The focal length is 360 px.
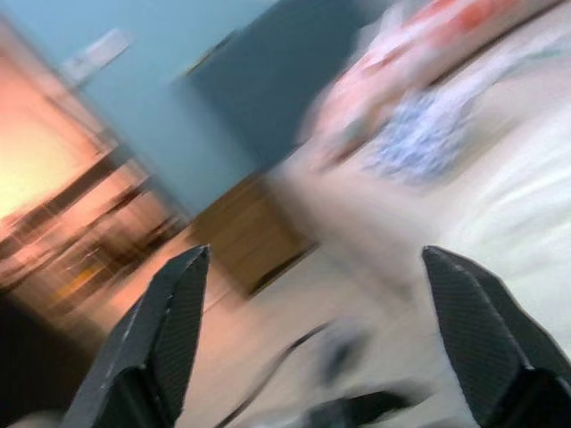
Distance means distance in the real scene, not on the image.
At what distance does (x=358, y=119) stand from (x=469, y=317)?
2.895 feet

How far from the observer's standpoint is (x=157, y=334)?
2.79 inches

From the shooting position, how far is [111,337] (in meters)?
0.073

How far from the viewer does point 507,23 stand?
83.9cm

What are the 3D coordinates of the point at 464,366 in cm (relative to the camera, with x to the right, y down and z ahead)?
(4.3, 3.9, 8.9)

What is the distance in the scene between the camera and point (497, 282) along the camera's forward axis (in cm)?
8.6

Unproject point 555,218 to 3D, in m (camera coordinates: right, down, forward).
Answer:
(0.225, 0.007, 0.304)

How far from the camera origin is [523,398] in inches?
2.75

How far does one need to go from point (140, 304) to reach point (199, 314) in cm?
2.1

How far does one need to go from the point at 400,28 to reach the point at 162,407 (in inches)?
39.57

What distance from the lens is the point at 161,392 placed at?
0.232 ft

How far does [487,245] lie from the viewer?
362 millimetres

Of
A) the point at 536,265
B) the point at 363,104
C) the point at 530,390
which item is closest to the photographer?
the point at 530,390

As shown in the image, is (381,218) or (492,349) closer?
(492,349)

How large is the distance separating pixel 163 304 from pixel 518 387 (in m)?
0.073

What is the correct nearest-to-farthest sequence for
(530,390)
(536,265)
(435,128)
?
(530,390) → (536,265) → (435,128)

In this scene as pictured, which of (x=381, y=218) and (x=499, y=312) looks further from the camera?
(x=381, y=218)

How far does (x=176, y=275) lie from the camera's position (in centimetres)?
8.6

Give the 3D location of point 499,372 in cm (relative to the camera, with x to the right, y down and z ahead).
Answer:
(4.3, 3.3, 7.4)

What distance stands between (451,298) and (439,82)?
890 millimetres

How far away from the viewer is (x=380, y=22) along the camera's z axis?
3.092ft

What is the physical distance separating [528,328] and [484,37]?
0.978 metres

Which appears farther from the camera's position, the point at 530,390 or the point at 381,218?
the point at 381,218
